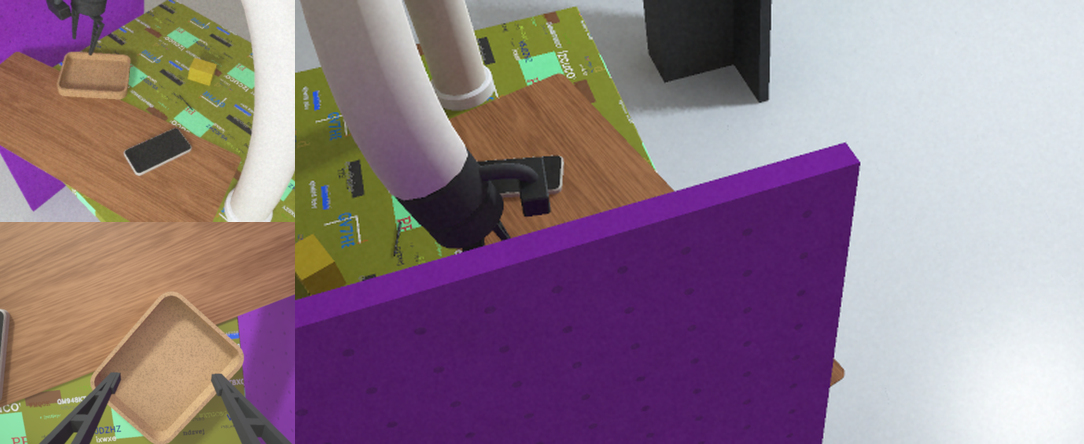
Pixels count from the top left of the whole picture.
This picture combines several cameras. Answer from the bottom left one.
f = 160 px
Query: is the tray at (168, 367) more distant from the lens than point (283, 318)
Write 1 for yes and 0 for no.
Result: 0
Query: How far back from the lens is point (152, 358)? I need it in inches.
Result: 8.8 inches.
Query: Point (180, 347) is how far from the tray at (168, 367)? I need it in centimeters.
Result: 3.4 centimeters.
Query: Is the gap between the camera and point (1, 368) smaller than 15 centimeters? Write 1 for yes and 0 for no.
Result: 0
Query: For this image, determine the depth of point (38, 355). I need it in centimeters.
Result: 24.8 centimeters.
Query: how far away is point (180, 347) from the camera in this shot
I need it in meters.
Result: 0.219 meters.
